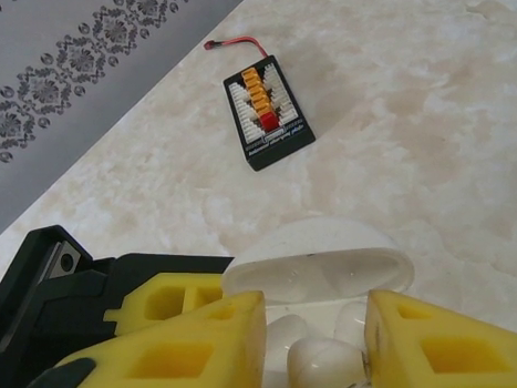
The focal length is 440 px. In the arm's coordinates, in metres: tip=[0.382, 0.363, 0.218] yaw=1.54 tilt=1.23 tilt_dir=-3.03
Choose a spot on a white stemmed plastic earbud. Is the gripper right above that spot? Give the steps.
White stemmed plastic earbud: at (327, 366)
Where the gripper would land: (332, 328)
Gap right in the picture ≈ -0.001 m
Gap up in the picture ≈ -0.008 m
Picture right, in the arm's axes = (cos(yaw), sin(yaw)) = (cos(1.54), sin(1.54)) = (0.031, 1.000)
Picture up, in the arm's axes = (-sin(yaw), cos(yaw)) = (-1.000, 0.031)
Move = gap right × picture right + gap up × picture up = -0.001 × (0.031, 1.000) + (-0.008) × (-1.000, 0.031) = (0.008, -0.001) m
New position = tip + move = (0.382, 0.363) + (0.008, -0.001) = (0.390, 0.362) m
Length of the move = √(0.008² + (-0.001)²) = 0.008 m
Lined up (within 0.02 m)? 0.008 < 0.02, so yes
